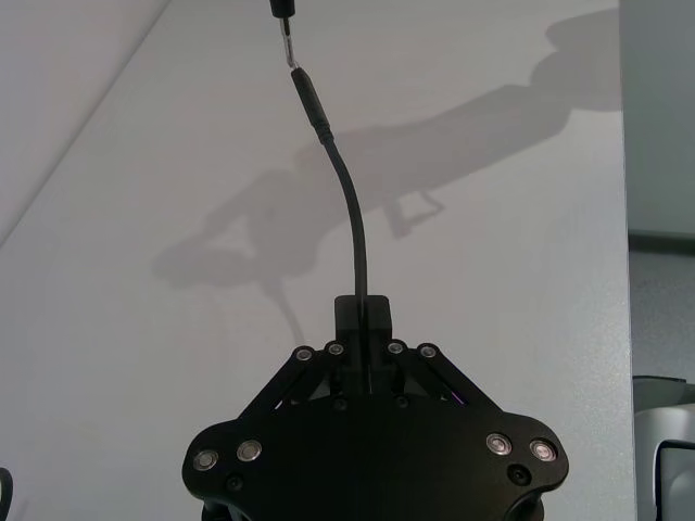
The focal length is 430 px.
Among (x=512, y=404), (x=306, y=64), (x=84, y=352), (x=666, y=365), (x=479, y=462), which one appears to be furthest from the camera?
(x=666, y=365)

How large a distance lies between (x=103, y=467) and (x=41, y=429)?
0.059 metres

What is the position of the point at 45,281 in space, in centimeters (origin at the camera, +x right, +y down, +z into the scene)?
(-23.9, 1.5, 33.6)

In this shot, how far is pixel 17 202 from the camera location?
15.95 inches

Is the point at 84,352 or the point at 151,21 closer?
the point at 84,352

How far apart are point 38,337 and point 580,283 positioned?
0.375 m

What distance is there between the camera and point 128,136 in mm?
424

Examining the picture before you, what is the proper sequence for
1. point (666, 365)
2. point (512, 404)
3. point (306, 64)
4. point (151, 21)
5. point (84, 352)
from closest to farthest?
point (512, 404), point (84, 352), point (306, 64), point (151, 21), point (666, 365)

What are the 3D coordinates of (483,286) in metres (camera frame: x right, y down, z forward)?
(0.087, 0.015, 0.271)

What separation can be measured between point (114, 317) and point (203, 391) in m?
0.097

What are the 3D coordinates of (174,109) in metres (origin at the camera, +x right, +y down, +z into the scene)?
(-0.180, -0.160, 0.444)

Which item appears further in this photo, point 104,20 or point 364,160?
point 104,20

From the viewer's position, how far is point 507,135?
0.341 meters

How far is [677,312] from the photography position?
994 millimetres

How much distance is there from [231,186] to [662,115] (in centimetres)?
88.3

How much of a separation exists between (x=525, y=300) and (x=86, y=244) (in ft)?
1.104

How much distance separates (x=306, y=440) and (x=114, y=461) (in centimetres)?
21.0

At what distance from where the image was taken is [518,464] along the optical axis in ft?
0.327

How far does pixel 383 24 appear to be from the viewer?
0.474 m

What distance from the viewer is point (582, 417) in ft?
0.720

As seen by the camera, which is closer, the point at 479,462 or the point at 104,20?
the point at 479,462

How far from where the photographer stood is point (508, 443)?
4.14 inches

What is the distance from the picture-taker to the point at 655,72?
0.773 m
